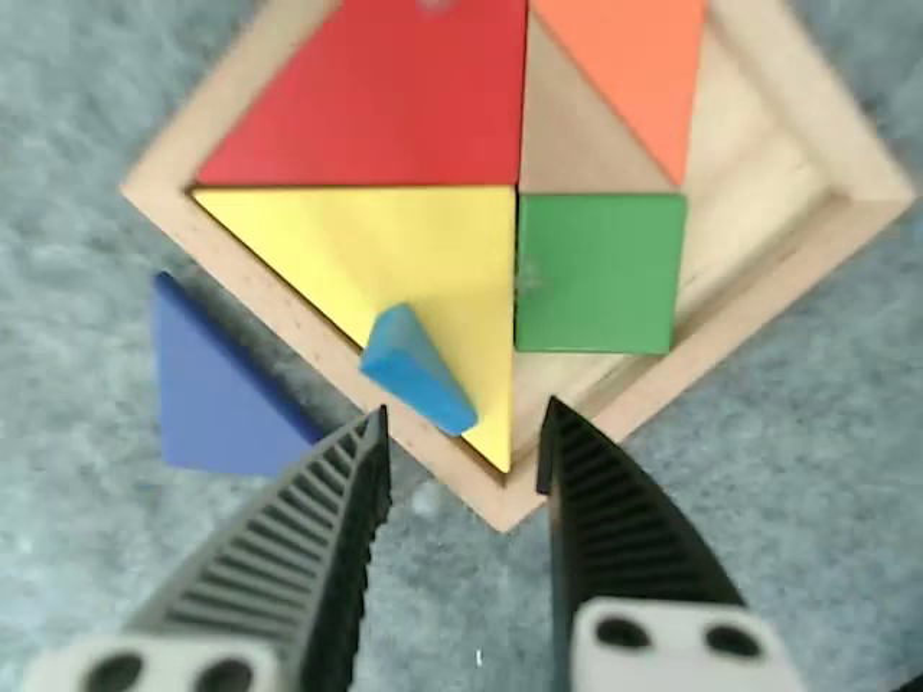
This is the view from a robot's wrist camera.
- length estimate for the small light-blue triangle at (416, 368): 0.033 m.
- estimated depth of the green square at (599, 271): 0.145 m.
- width (the green square at (599, 271)): 0.036 m.
- closer one (the dark blue triangle at (209, 389), the red triangle at (390, 94)): The red triangle.
- depth reading for the orange triangle at (628, 58): 0.129 m.
